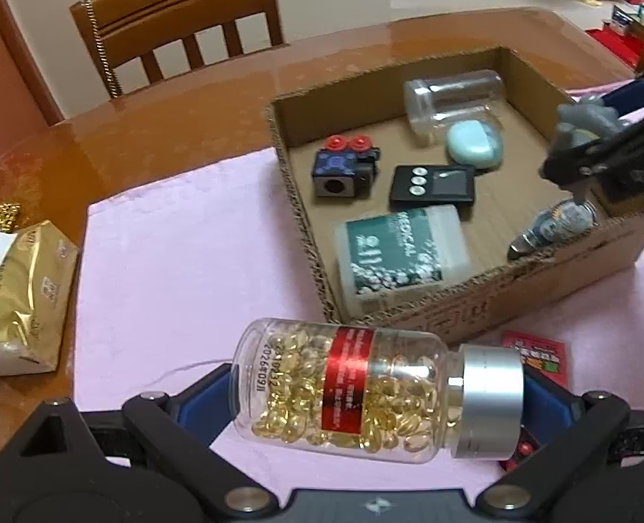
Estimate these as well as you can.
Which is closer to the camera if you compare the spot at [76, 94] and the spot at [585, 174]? the spot at [585, 174]
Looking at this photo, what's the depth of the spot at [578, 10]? roughly 219.3 centimeters
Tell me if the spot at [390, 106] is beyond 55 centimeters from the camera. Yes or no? no
